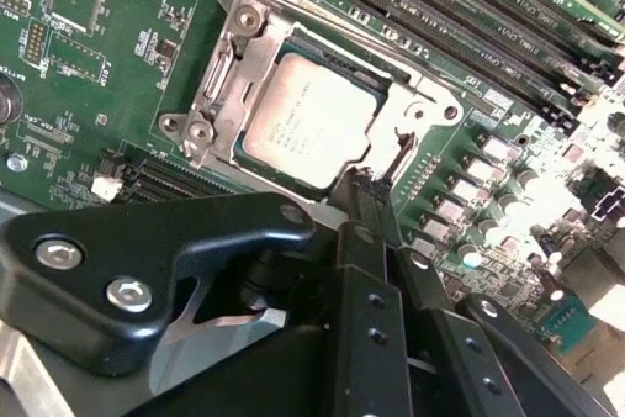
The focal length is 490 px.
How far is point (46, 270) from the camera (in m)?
0.07
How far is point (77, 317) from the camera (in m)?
0.07
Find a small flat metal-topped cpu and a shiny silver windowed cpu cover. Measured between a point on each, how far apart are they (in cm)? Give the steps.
Small flat metal-topped cpu: pixel (305, 112), depth ≈ 18.1 cm
Shiny silver windowed cpu cover: pixel (215, 88), depth ≈ 17.8 cm
Gap in the image plane ≈ 3.4 cm
Depth gap = 18.1 - 17.8 = 0.3 cm
Straight-line distance = √(gap in the image plane² + depth gap²) = √(3.4² + 0.3²) = 3.4 cm
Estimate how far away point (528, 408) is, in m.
0.10
